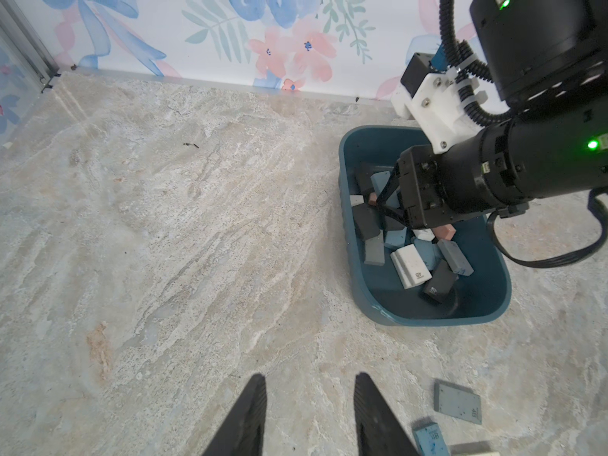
axial distance tip to the dark eraser at [364, 221]: 23.9 centimeters.
gripper tip distance to the white eraser at [429, 237]: 28.4 centimeters.
the grey eraser at [457, 261] L-R distance from jaws: 17.0 centimeters right.
